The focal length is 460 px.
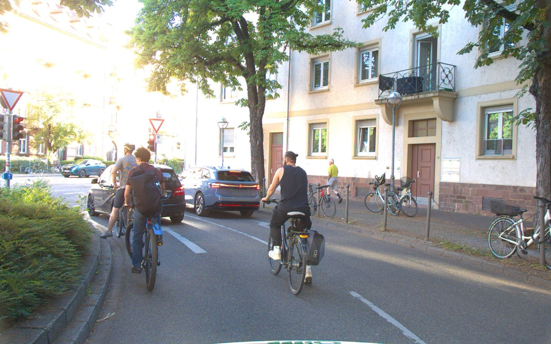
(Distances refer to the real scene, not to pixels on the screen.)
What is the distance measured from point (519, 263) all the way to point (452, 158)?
895 cm

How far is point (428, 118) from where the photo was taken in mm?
17459

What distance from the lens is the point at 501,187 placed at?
1445 centimetres

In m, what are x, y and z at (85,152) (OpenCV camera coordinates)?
(-24.63, -1.95, 58.53)

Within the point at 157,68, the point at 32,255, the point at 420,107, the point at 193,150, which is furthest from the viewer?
the point at 193,150

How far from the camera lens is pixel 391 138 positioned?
1880 centimetres

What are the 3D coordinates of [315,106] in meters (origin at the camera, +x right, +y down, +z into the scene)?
(1.71, -2.92, 22.49)

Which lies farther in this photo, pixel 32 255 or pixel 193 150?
pixel 193 150

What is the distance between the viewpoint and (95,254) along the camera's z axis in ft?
21.9

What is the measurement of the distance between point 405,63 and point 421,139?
3.06 meters

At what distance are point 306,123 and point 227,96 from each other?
682 centimetres

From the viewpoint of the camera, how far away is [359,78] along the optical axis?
67.2ft

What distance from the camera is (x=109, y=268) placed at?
6.56m

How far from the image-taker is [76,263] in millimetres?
5167

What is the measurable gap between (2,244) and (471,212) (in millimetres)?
13939

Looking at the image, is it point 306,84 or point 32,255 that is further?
point 306,84

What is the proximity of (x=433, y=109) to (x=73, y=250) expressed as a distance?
573 inches

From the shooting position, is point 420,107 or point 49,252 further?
point 420,107

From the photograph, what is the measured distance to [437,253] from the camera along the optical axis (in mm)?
9022

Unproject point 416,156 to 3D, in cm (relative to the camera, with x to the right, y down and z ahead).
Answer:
(529, -47, 1792)

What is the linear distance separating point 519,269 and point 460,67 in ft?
33.8

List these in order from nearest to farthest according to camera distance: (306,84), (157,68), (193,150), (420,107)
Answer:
(420,107), (157,68), (306,84), (193,150)

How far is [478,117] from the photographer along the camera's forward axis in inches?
604
